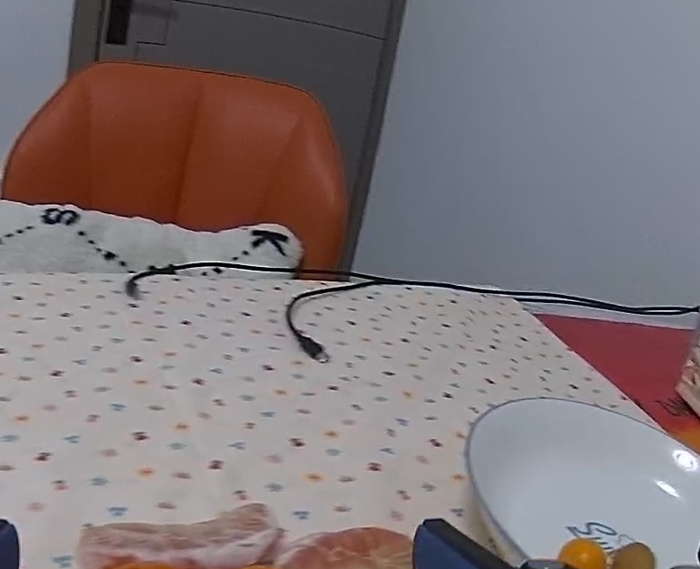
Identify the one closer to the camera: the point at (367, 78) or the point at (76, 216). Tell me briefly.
The point at (76, 216) is closest.

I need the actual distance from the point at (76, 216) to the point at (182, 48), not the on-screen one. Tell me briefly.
963 mm

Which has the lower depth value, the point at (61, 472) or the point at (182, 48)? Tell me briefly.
That would be the point at (61, 472).

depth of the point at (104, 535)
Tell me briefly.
Depth: 242 mm.

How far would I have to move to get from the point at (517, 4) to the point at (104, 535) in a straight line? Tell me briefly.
Best guess: 1456 mm.

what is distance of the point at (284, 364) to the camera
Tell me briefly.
I'd estimate 454 mm.

